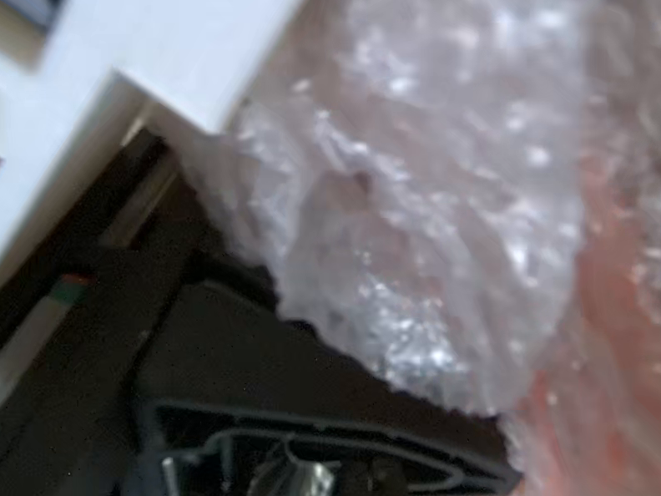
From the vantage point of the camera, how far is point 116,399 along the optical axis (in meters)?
0.103

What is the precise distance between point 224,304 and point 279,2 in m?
0.069

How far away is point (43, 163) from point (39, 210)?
17mm

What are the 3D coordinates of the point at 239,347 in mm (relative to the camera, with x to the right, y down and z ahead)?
(-17, 17, 111)

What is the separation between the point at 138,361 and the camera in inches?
4.19

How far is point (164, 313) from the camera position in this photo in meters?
0.113

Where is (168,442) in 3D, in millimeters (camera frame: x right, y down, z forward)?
(-31, 34, 116)

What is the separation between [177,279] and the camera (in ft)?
0.376

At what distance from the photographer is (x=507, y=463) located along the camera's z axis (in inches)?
4.12

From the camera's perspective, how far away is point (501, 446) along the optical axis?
0.344ft

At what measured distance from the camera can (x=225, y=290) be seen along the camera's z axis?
0.379 ft

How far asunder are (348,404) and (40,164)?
6.3cm

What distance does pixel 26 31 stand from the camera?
2.76 inches

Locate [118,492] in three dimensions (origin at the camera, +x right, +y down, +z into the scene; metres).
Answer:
(-0.044, 0.047, 0.128)

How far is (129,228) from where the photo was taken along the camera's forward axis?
121 millimetres
